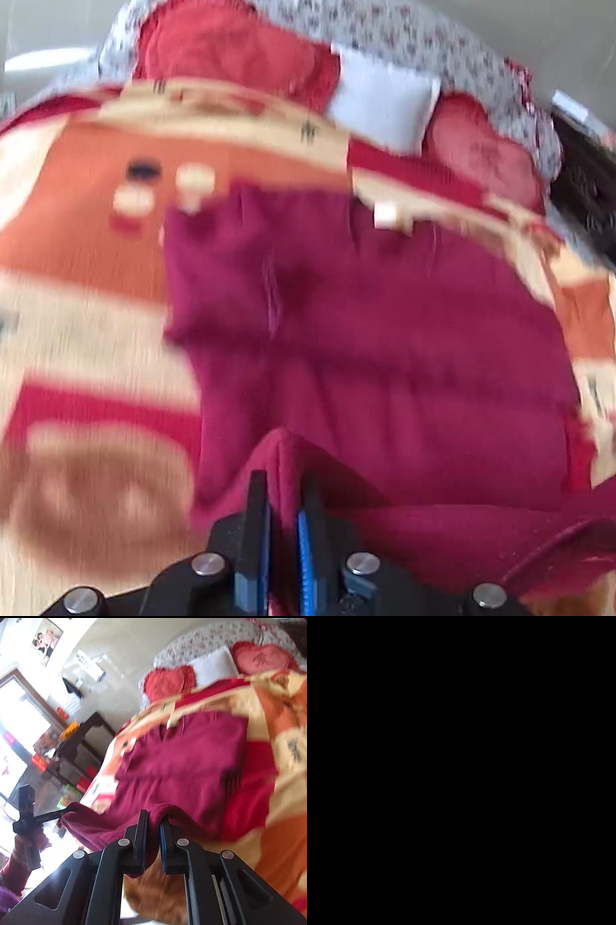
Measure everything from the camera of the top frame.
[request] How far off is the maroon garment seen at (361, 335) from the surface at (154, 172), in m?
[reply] 0.264 metres.
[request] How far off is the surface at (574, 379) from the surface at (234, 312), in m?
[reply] 0.376 metres.
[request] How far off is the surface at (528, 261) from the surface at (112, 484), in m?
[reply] 0.588 metres.
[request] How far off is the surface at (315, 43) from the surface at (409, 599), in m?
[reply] 0.990 metres.
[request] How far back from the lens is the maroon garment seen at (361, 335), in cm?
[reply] 34.4 centimetres.
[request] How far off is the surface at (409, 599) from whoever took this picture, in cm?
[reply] 6.0 centimetres.
